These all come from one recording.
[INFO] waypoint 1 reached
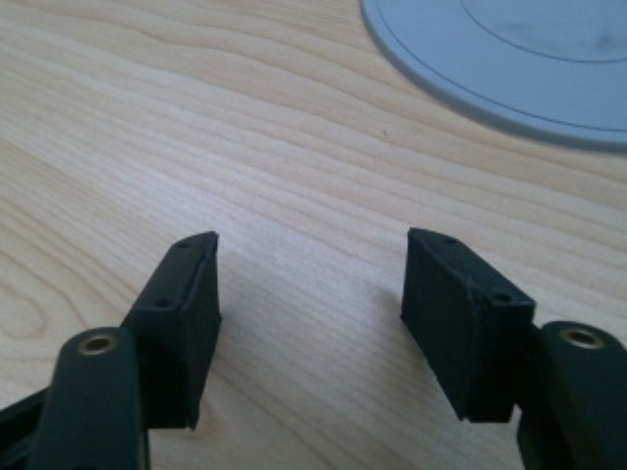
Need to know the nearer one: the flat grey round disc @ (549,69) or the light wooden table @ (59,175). the light wooden table
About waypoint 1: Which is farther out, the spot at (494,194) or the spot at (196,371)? the spot at (494,194)
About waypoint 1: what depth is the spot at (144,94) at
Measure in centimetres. 14.8 centimetres
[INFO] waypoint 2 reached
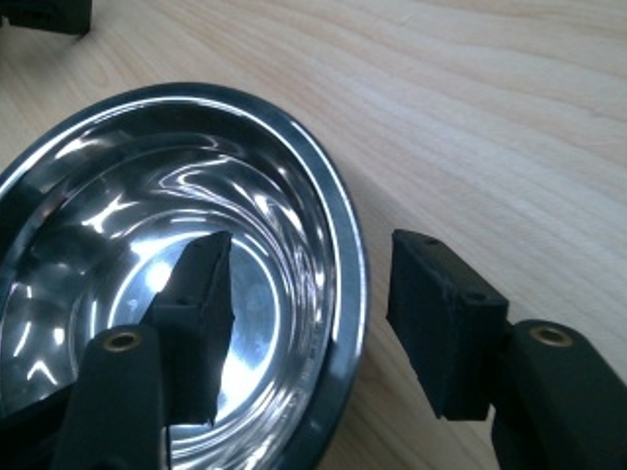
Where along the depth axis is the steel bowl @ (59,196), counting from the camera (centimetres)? 14.7 centimetres
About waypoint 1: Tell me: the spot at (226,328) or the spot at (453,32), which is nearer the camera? the spot at (226,328)
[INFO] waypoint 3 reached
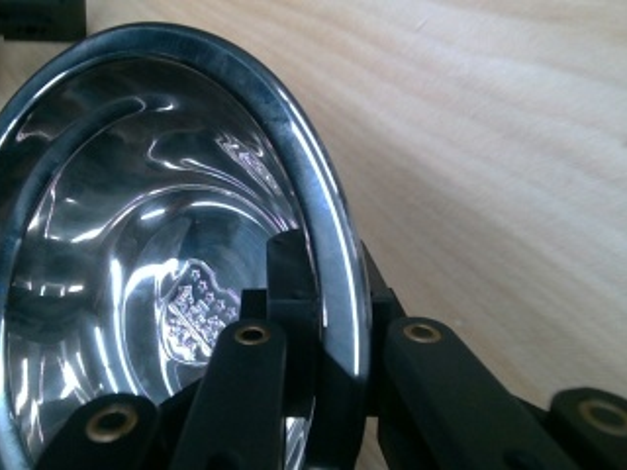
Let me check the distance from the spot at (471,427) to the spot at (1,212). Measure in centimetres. 17.7 centimetres
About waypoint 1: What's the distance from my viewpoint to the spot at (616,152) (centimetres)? 14.9 centimetres
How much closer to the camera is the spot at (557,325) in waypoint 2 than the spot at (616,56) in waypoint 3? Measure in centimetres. 7.1 centimetres
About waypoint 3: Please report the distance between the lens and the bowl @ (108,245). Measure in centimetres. 16.7 centimetres
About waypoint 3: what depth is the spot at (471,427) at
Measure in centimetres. 5.4 centimetres
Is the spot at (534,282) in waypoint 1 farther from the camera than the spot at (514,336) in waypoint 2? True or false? true
